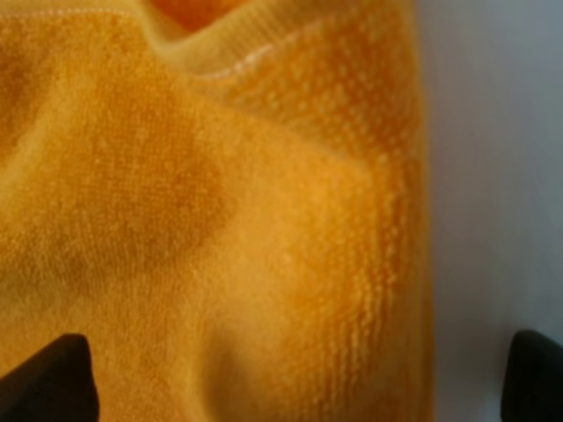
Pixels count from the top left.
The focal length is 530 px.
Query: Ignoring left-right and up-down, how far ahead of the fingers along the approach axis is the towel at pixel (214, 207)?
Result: 2.0 cm
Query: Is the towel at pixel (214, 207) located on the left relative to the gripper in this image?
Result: yes
